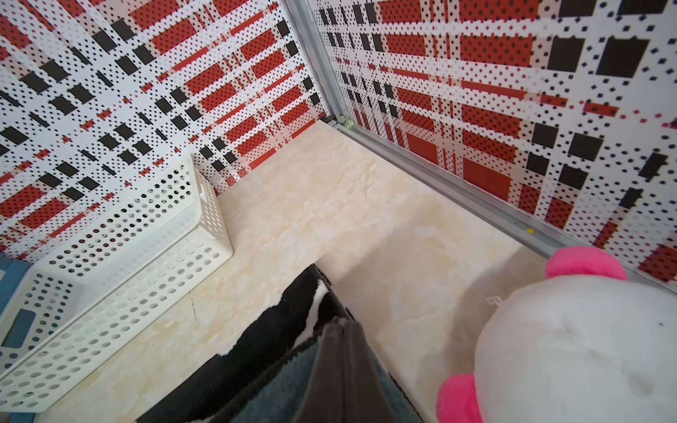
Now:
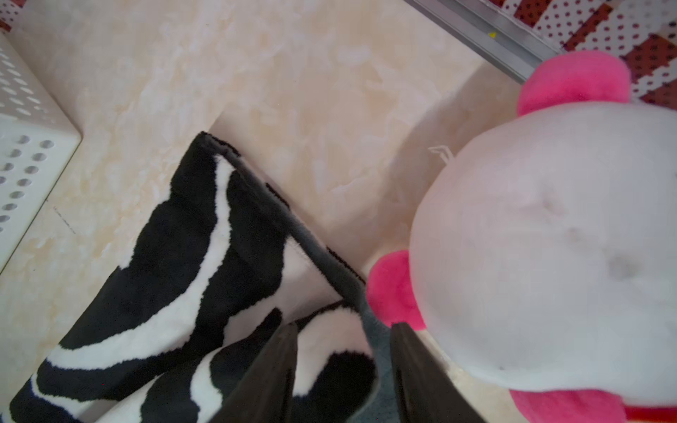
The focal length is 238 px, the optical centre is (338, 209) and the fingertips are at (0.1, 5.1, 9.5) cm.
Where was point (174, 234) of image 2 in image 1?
[269, 334]
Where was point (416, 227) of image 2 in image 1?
[477, 350]
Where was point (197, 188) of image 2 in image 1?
[300, 300]
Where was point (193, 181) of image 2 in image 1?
[298, 294]
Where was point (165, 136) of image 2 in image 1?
[287, 262]
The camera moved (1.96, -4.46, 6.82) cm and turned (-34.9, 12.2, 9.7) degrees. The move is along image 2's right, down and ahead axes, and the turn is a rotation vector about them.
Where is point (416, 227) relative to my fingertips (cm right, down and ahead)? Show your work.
Match in image 1: (477, 350)
Lens distortion: small, but non-square pixels can throw off triangulation
Depth by eye ≈ 12.0 cm
Right of the camera = (x − centre x) × depth / focal length = (416 − 338) × 12.0 / 238 = 3.9 cm
Down from the camera = (y − centre y) × depth / focal length = (227 − 209) × 12.0 / 238 = 0.9 cm
Offset = (right, down, depth) − fingertips = (3.9, 0.9, 12.0) − (0.1, 5.1, 9.5) = (3.8, -4.2, 2.5) cm
Is that point where the fingertips would close? no
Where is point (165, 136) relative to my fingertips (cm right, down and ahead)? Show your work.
Match in image 1: (287, 262)
Lens distortion: small
Corrected for the turn = (287, 262) rotated by (34.9, -12.2, -9.7) degrees = (223, 124)
Parallax in x = 223 − 165 = 58 px
Pixels from centre = 223 − 338 = -115 px
Depth = (focal length × move right − pixels from centre × move ahead) / parallax = (238 × 1.96 − (-115) × 6.82) / 58 = (466.48 − (-784.3)) / 58 = 1250.78 / 58 = 21.6 cm
Right of the camera ≈ -15.8 cm
Down from the camera ≈ -6.2 cm
Offset = (right, down, depth) − fingertips = (-15.8, -6.2, 21.6) − (0.1, 5.1, 9.5) = (-15.9, -11.3, 12.1) cm
Is that point where the fingertips would close? no
